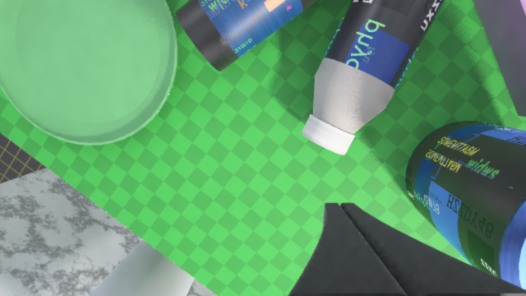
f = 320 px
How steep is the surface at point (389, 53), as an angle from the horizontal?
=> around 13 degrees
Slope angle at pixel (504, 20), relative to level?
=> around 90 degrees
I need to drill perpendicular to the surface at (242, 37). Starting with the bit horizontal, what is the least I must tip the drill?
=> around 42 degrees
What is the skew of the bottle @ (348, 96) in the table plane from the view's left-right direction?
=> around 65 degrees
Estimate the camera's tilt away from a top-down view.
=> around 12 degrees
